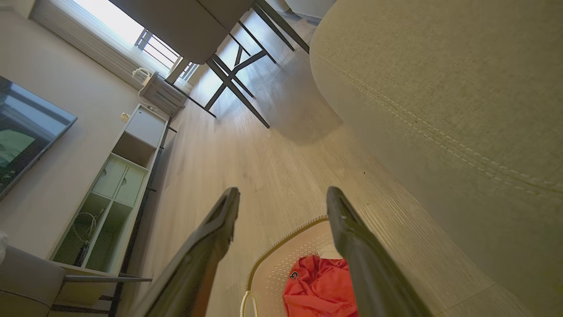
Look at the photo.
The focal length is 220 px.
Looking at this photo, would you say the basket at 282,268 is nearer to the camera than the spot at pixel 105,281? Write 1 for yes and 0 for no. 1
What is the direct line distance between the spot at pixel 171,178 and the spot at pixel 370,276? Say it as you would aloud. Seven feet
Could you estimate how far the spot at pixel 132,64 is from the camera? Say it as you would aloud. Ten feet
